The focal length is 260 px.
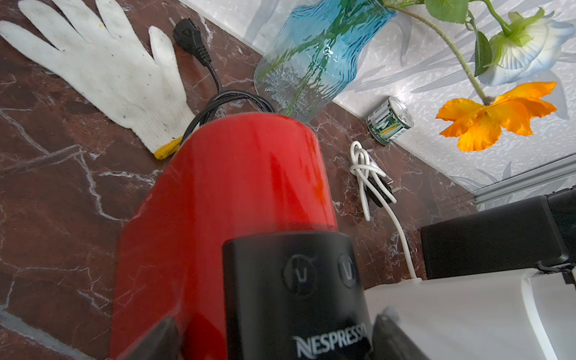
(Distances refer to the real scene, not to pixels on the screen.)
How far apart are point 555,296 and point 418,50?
41.6 cm

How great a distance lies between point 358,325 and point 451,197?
0.73 meters

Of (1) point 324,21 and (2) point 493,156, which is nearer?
(1) point 324,21

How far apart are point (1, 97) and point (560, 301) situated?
19.63 inches

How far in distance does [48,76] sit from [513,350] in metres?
0.49

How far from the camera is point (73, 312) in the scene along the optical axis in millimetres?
196

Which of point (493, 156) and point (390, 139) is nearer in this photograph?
point (390, 139)

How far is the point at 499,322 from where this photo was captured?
0.24 meters

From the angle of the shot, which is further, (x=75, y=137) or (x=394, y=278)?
(x=394, y=278)

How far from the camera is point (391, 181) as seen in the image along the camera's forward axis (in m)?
0.51

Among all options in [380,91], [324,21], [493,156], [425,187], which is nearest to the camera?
[324,21]

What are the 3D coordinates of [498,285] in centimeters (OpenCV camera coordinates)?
(19.9, 9.4, 25.8)

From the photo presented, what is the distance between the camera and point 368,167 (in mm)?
449

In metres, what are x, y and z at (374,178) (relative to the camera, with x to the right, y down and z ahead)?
(0.143, -0.002, 0.444)

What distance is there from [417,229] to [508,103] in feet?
1.25

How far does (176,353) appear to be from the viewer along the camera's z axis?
0.09 m

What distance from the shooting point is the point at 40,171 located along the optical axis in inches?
8.53

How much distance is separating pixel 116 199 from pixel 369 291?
336mm

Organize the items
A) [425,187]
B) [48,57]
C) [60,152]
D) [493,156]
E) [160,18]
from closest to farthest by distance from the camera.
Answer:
[60,152], [48,57], [160,18], [425,187], [493,156]

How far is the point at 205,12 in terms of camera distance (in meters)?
0.44

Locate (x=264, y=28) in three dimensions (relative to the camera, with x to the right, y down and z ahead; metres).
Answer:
(-0.043, -0.254, 0.468)

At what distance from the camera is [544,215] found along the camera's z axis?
403mm

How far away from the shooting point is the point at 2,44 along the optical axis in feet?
0.77
